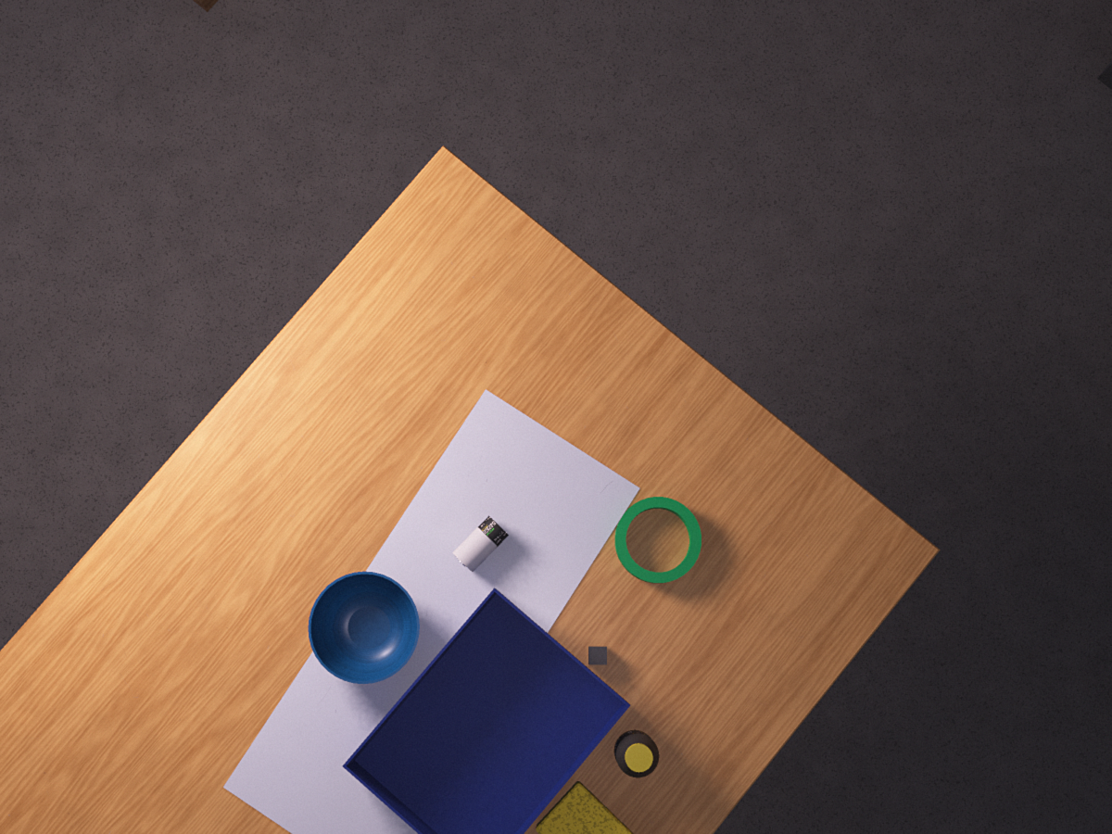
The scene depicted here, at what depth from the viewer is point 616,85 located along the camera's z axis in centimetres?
285.0

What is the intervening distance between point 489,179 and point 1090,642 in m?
1.38

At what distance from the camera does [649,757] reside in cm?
165.6

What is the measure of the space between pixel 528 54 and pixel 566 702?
1.50 m

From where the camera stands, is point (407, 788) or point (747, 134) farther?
point (747, 134)

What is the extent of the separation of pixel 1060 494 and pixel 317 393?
153.0cm

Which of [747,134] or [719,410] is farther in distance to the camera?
[747,134]

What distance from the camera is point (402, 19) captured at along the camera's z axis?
286.8cm

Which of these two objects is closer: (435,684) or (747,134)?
(435,684)

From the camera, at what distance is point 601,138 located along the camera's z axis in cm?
283.5

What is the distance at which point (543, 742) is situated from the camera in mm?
1750

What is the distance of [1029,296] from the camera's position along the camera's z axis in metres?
2.79

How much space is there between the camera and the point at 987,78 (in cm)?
285.1

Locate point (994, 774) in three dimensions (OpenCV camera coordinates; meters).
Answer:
(0.777, 0.632, 2.674)

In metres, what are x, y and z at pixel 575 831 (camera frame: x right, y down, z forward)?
(0.023, 0.469, 1.709)

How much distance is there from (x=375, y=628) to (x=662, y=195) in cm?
130.8

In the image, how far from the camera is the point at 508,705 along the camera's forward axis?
5.761ft
